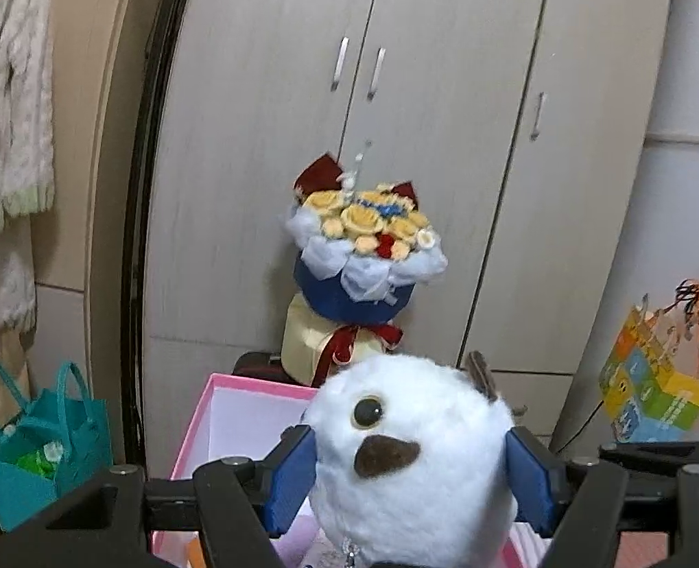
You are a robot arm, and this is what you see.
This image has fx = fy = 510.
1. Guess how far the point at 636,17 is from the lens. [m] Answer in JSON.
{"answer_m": 0.929}
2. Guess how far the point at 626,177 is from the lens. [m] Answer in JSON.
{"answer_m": 1.048}
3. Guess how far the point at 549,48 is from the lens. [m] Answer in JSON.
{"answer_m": 0.933}
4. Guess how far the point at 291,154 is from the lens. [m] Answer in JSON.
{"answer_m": 0.936}
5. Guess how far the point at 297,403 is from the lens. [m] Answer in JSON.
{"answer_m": 0.400}
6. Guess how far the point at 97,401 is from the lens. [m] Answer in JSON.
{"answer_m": 0.951}
